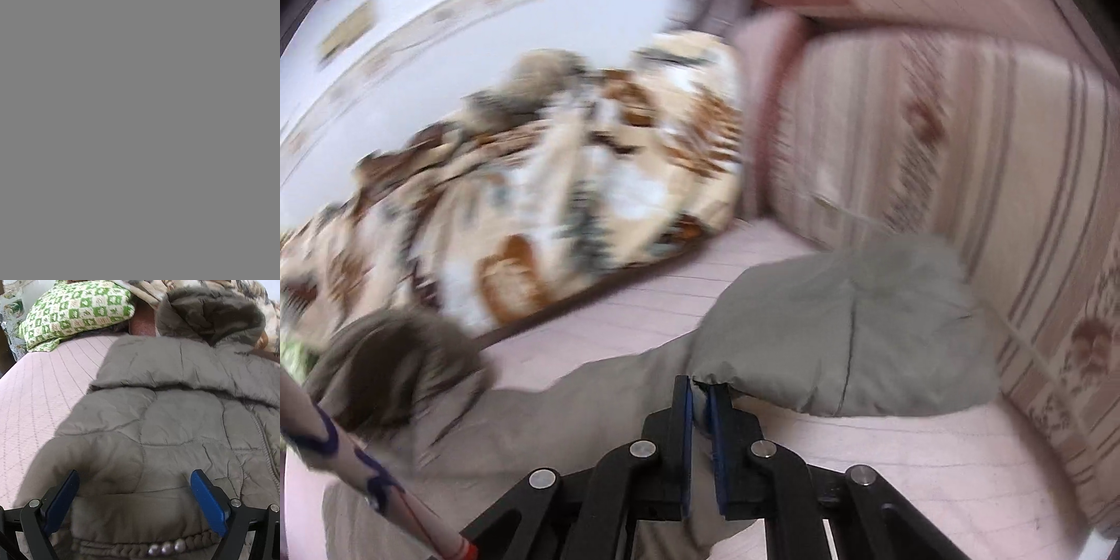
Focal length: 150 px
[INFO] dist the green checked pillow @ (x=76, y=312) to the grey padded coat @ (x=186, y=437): 52.0 cm
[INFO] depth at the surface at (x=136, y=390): 20.2 cm
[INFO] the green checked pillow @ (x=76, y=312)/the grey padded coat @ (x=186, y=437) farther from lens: The green checked pillow
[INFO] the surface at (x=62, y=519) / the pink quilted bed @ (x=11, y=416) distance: 28.8 cm
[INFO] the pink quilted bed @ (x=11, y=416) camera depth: 23.8 cm
